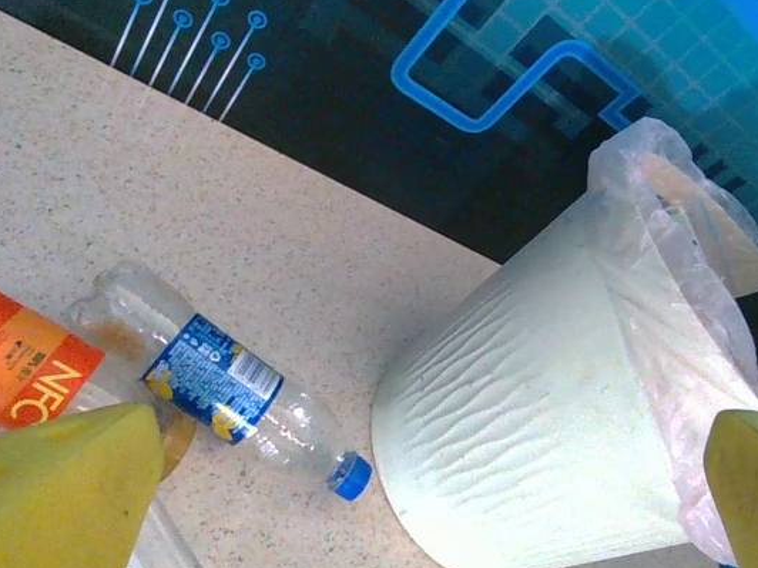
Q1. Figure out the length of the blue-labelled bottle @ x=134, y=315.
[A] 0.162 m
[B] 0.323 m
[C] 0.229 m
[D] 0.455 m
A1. [C] 0.229 m

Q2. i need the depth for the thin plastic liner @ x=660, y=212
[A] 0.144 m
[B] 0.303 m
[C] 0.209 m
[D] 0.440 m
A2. [B] 0.303 m

